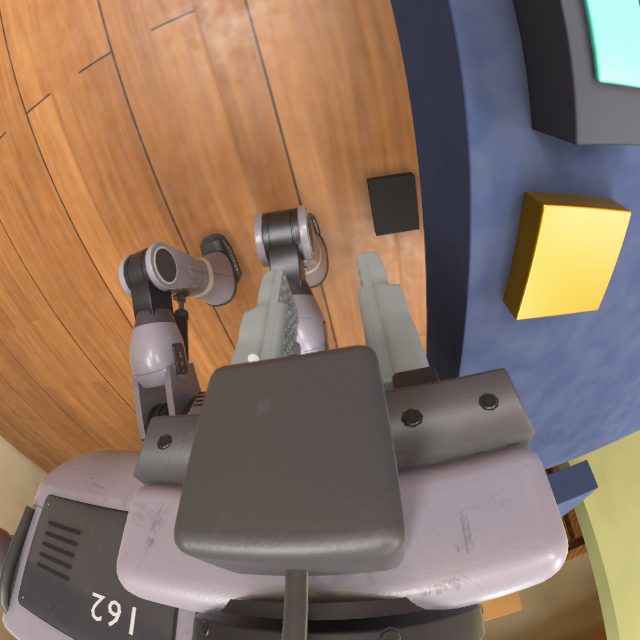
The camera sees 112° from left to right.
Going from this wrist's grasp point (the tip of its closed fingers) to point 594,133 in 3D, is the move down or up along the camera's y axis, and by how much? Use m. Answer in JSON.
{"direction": "up", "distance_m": 0.089}

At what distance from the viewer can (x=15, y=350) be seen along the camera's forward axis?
1.379 metres

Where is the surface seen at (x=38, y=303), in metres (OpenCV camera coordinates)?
(-1.348, -0.079, 1.169)

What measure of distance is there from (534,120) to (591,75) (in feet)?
0.191

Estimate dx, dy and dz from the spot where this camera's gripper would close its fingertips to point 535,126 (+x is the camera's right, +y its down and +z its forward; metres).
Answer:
(0.139, -0.111, 0.000)

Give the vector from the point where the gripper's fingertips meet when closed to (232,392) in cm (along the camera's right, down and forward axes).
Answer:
(-1.8, 2.9, -10.4)

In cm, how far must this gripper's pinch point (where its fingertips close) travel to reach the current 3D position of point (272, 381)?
10.8

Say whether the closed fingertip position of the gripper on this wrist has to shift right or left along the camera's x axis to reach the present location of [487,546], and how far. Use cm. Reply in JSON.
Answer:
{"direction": "right", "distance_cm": 2.6}

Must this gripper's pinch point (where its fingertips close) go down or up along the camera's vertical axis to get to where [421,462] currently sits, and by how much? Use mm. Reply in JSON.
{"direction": "down", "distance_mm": 45}

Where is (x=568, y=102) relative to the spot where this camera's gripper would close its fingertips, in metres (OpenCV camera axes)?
(0.134, -0.103, -0.042)

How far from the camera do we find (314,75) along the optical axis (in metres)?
0.713

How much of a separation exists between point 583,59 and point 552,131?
5.4cm

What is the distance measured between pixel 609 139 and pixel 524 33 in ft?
0.270

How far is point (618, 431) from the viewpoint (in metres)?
0.474

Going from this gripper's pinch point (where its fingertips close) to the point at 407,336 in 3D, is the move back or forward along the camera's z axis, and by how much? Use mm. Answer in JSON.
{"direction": "back", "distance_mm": 59}

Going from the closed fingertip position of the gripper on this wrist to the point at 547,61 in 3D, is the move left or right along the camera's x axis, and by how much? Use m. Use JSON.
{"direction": "right", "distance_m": 0.127}

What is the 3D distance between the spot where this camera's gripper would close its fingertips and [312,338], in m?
0.395

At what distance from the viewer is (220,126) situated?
79.5cm

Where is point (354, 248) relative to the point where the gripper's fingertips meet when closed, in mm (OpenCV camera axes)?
(111, -218, 902)

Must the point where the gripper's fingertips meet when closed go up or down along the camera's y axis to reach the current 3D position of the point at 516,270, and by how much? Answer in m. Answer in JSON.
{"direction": "up", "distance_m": 0.022}
